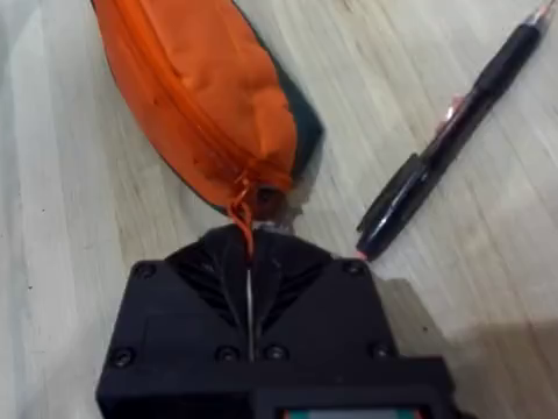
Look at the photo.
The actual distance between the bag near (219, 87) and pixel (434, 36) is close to 0.120 m.
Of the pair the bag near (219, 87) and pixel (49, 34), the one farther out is pixel (49, 34).
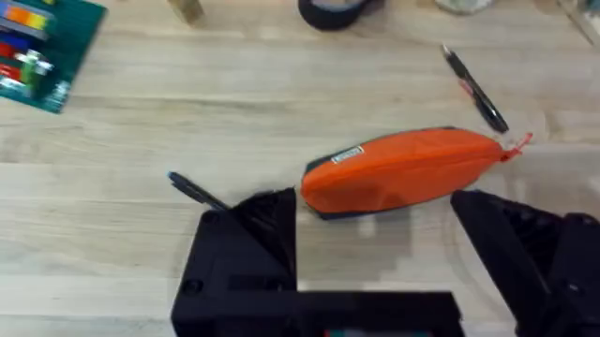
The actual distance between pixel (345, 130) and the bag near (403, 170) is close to 0.118 m.
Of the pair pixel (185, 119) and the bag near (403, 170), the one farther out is pixel (185, 119).
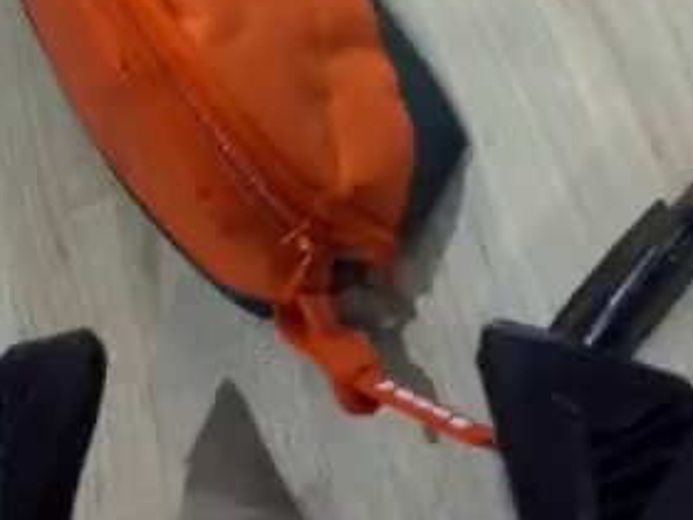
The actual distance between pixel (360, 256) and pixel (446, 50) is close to 0.075 m.
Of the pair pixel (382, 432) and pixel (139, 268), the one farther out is pixel (139, 268).
